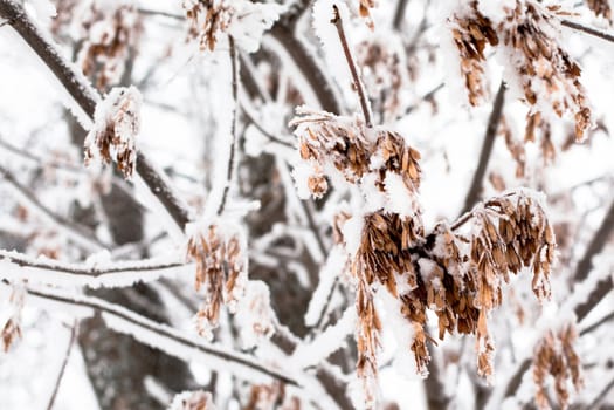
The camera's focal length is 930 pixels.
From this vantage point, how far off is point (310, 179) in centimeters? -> roughly 91.2 centimeters
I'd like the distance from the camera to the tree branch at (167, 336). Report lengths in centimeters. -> roughly 118.7 centimeters
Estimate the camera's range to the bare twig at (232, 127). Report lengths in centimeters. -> roughly 115.4 centimeters
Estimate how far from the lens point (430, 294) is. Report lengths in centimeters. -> roughly 87.4 centimeters
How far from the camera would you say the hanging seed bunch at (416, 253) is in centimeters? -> roughly 88.6 centimeters
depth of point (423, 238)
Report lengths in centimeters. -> roughly 89.1 centimeters
